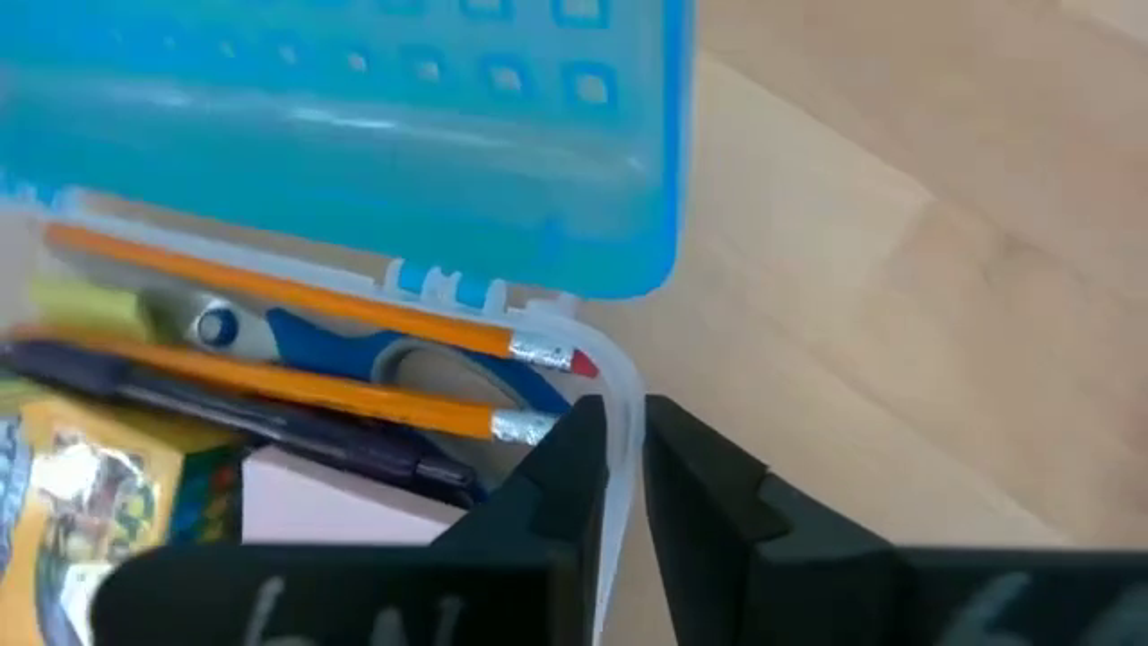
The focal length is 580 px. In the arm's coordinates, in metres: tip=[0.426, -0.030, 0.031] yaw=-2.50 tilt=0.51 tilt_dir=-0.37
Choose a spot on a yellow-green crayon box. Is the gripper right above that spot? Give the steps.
Yellow-green crayon box: at (130, 458)
Going straight down, the gripper lands at: (655, 406)
Offset right in the picture ≈ -0.120 m
Offset up in the picture ≈ -0.013 m
Picture right, in the arm's axes = (cos(yaw), sin(yaw)) = (cos(-2.50), sin(-2.50)) = (-0.801, -0.598)
Picture up, in the arm's axes = (-sin(yaw), cos(yaw)) = (0.598, -0.801)
Move = offset right * picture right + offset up * picture up = -0.120 * (-0.801, -0.598) + (-0.013) * (0.598, -0.801) = (0.088, 0.082) m
Target = tip + move = (0.426, -0.030) + (0.088, 0.082) = (0.514, 0.052) m
Distance to move = sqrt(0.088^2 + 0.082^2) = 0.120 m
Lined up (within 0.02 m)? 0.120 >= 0.02, so no
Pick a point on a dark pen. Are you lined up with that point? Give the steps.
Dark pen: at (101, 375)
Going straight down, the gripper lands at: (655, 406)
Offset right in the picture ≈ -0.134 m
Offset up in the picture ≈ 0.006 m
Picture right, in the arm's axes = (cos(yaw), sin(yaw)) = (cos(-2.50), sin(-2.50)) = (-0.801, -0.598)
Picture up, in the arm's axes = (-sin(yaw), cos(yaw)) = (0.598, -0.801)
Move = offset right * picture right + offset up * picture up = -0.134 * (-0.801, -0.598) + 0.006 * (0.598, -0.801) = (0.111, 0.075) m
Target = tip + move = (0.426, -0.030) + (0.111, 0.075) = (0.537, 0.045) m
Distance to move = sqrt(0.111^2 + 0.075^2) = 0.134 m
Lined up (within 0.02 m)? 0.134 >= 0.02, so no
